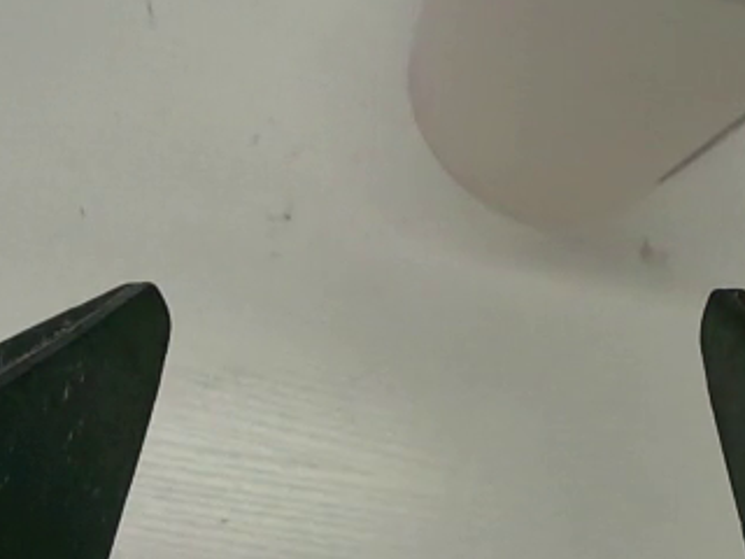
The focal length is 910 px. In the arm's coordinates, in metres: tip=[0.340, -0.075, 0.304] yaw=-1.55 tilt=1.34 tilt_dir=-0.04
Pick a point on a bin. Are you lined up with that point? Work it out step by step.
Bin: at (548, 94)
Where the gripper would land if lowered straight down: (294, 508)
Gap right in the picture ≈ 0.074 m
Gap up in the picture ≈ 0.140 m
Picture right, in the arm's axes = (cos(yaw), sin(yaw)) = (cos(-1.55), sin(-1.55)) = (0.021, -1.000)
Picture up, in the arm's axes = (-sin(yaw), cos(yaw)) = (1.000, 0.021)
Move = gap right × picture right + gap up × picture up = 0.074 × (0.021, -1.000) + 0.140 × (1.000, 0.021) = (0.142, -0.071) m
Target = tip + move = (0.340, -0.075) + (0.142, -0.071) = (0.482, -0.146) m
Distance to move = √(0.142² + (-0.071)²) = 0.159 m
Lined up (within 0.02 m)? 0.159 ≥ 0.02, so no
